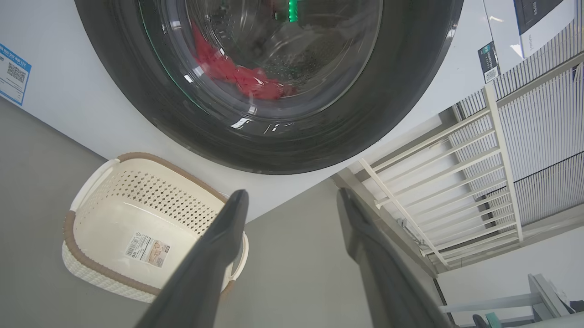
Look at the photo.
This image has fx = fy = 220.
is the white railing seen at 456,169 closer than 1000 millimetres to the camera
No.

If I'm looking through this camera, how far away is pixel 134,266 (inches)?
17.3 inches, roughly.

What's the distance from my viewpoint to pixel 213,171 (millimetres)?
Looks like 502 millimetres.

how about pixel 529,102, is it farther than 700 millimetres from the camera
Yes.

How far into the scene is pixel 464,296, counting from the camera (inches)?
I'd estimate 102.6 inches.

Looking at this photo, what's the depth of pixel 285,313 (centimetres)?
69.5 centimetres or so.

